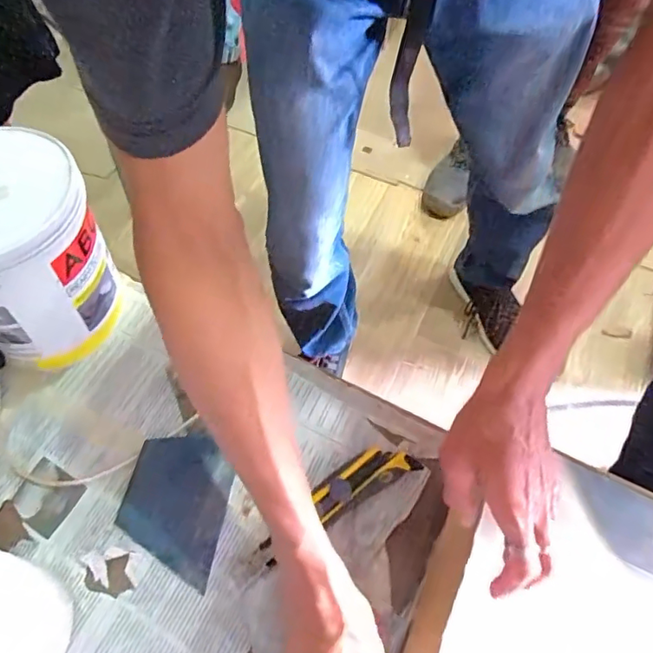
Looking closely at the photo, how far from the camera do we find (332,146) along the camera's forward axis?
536 millimetres

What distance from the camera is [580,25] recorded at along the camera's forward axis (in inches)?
21.43

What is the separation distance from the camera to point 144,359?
58.7cm

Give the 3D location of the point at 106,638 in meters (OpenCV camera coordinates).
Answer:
(-0.187, 0.258, 0.456)

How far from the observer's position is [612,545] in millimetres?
499

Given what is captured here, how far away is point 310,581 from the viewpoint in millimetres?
381

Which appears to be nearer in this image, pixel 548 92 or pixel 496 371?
pixel 496 371

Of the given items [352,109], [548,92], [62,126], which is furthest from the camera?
[62,126]

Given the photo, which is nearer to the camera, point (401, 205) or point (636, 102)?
point (636, 102)

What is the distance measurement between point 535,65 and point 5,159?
556mm

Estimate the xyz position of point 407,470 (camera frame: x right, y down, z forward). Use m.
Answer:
(0.073, 0.133, 0.536)

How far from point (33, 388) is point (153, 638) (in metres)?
0.28

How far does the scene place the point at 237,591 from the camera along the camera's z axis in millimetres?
481

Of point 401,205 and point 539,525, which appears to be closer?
point 539,525

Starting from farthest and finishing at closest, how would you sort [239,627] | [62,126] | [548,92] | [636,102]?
[62,126], [548,92], [239,627], [636,102]

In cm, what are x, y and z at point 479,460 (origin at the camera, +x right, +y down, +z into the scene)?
(10.3, 8.9, 39.3)

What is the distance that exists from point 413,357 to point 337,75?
660 millimetres

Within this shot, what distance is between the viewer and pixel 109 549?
48.6 centimetres

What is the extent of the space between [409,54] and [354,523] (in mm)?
448

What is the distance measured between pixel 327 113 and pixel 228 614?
0.47m

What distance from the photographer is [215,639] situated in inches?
18.37

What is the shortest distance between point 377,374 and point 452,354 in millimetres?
153

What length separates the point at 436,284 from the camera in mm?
1159
